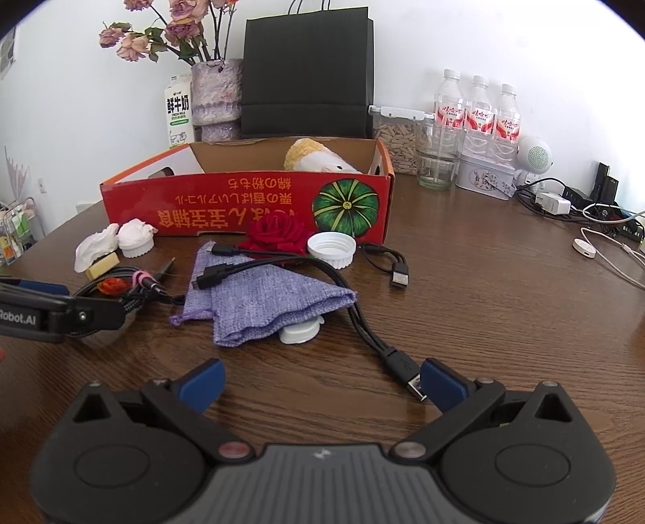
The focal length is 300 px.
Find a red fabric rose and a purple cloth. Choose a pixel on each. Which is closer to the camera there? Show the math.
Red fabric rose: at (276, 231), depth ≈ 23.4 cm
Purple cloth: at (258, 301), depth ≈ 18.7 cm
Depths: 18.7 < 23.4
Answer: purple cloth
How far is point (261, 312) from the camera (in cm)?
17.9
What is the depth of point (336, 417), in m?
0.142
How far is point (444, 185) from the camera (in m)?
0.448
